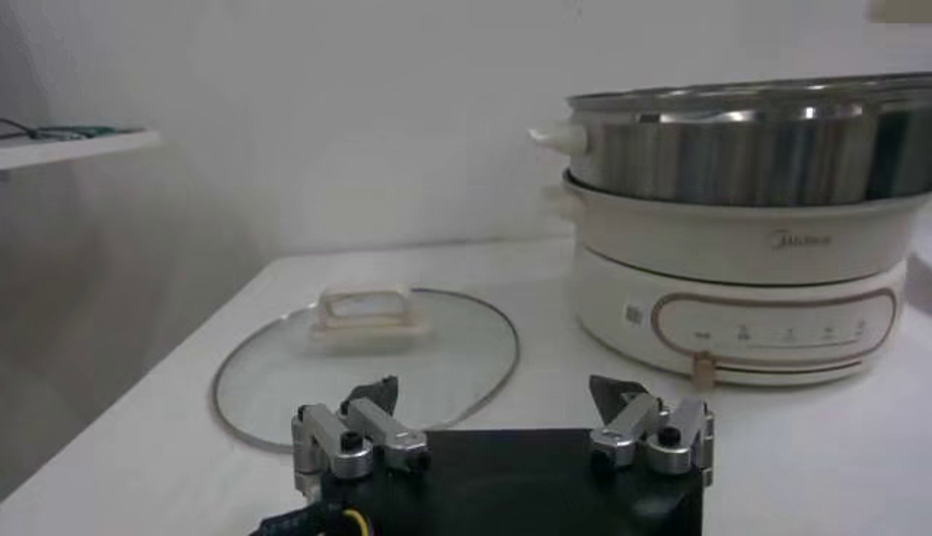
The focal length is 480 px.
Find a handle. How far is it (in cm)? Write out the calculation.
Position in the image: (561, 136)
Opposite edges: (532, 139), (587, 139)
Size in the image = 587 − 532 = 55 px
Real size ≈ 4.7 cm
Depth = focal length × real size / size in the image = 480 × 4.7 / 55 = 41.0 cm
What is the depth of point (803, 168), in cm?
29.5
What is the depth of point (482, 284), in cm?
61.0
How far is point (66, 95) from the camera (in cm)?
71.6
